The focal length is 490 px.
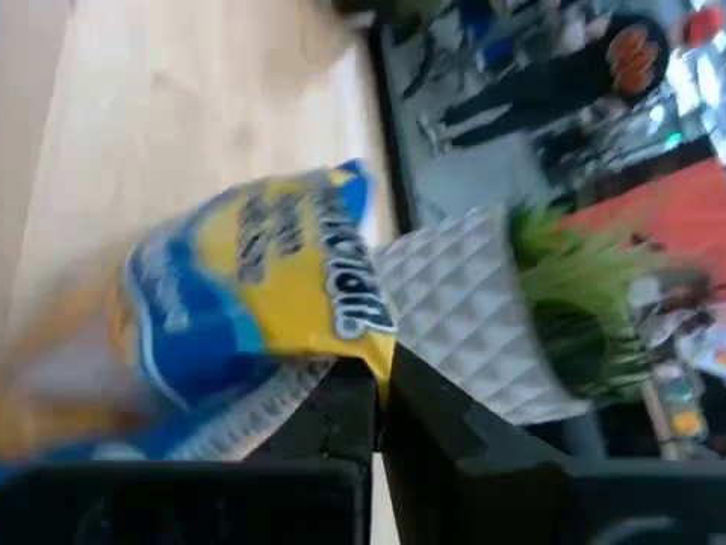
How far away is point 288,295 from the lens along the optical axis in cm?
10.5

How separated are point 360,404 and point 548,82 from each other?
13.093 feet

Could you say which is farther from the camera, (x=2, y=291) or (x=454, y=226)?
(x=454, y=226)

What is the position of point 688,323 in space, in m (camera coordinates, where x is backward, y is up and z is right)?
(-3.239, -0.320, 2.038)

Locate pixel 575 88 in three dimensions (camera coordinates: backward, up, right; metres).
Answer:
(-3.594, 1.301, 1.491)

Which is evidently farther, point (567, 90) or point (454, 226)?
point (567, 90)

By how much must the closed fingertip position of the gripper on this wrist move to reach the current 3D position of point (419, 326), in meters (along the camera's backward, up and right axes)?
(-0.153, -0.009, 0.028)

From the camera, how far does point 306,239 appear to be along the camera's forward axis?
4.70 inches

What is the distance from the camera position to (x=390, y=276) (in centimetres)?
28.3

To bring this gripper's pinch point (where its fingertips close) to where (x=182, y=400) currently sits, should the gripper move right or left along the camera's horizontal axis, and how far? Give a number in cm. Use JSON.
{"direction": "left", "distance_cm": 4.0}

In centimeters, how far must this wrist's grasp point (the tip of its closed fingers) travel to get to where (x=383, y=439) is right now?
2.3

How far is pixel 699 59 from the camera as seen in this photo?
4057 millimetres

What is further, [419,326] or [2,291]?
[419,326]

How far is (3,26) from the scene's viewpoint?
0.612 ft

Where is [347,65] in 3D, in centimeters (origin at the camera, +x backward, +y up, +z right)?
(-47.1, 19.9, -1.7)

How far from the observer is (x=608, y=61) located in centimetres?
345.6

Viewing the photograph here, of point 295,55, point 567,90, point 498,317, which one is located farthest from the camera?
point 567,90

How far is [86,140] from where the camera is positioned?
0.669 feet

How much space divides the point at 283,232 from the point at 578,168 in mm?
4941

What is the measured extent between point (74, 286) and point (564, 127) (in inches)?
199.65

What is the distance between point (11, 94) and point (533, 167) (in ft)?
16.729

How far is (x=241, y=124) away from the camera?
30.1cm

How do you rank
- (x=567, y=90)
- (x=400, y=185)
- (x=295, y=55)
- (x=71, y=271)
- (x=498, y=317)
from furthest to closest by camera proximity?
1. (x=567, y=90)
2. (x=400, y=185)
3. (x=295, y=55)
4. (x=498, y=317)
5. (x=71, y=271)

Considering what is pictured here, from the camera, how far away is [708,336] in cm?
322.6

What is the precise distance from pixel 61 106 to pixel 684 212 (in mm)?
4189

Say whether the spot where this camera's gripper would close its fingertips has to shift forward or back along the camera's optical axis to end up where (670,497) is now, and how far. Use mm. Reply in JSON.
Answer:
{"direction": "back", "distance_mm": 73}

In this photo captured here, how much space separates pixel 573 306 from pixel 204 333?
19.3cm
